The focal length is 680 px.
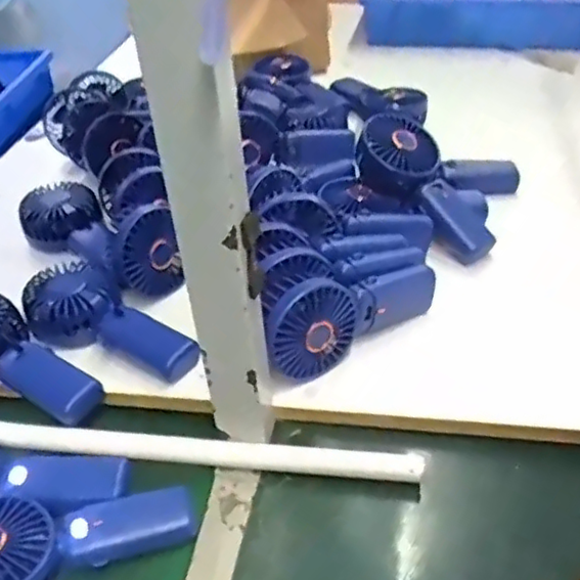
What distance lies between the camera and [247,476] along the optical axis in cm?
52.5

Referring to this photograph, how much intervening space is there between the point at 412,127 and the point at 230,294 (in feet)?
1.298

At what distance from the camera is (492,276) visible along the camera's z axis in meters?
0.699

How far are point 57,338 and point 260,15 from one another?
98.7 cm

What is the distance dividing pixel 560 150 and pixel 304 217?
25.22 inches

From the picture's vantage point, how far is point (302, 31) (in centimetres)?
119.3

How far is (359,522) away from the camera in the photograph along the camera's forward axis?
19.33 inches

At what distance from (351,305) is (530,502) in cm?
21.0

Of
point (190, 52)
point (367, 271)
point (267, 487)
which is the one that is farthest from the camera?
point (367, 271)

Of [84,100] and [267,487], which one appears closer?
[267,487]

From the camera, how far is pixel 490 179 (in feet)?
2.571

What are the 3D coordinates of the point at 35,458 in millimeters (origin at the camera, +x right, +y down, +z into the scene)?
(-201, 134, 528)

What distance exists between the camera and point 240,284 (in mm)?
434

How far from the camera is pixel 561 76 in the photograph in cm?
105.8

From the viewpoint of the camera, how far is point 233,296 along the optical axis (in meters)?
0.439

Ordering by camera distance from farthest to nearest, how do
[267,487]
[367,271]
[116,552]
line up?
[367,271]
[267,487]
[116,552]

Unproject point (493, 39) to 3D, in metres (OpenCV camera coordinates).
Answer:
(0.341, -0.414, 1.179)

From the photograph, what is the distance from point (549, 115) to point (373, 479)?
2.555 ft

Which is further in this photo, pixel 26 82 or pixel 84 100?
pixel 26 82

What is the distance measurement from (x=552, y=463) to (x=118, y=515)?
1.097 ft

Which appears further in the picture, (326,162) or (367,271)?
(326,162)

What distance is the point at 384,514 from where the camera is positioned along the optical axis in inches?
19.41

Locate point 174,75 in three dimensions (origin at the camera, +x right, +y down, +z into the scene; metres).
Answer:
(-0.056, -0.104, 0.348)
